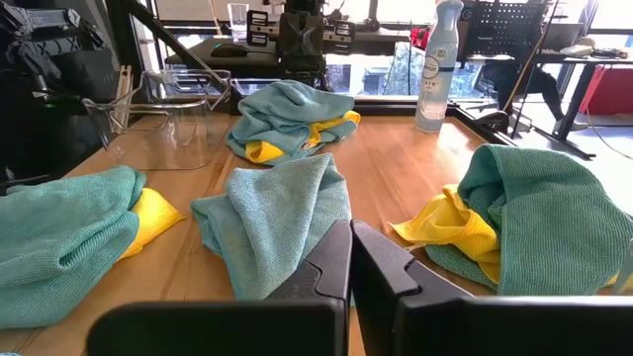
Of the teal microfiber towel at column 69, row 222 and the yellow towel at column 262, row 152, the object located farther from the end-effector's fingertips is the yellow towel.
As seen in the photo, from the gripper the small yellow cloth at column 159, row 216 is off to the left.
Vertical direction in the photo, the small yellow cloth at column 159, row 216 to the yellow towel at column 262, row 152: up.
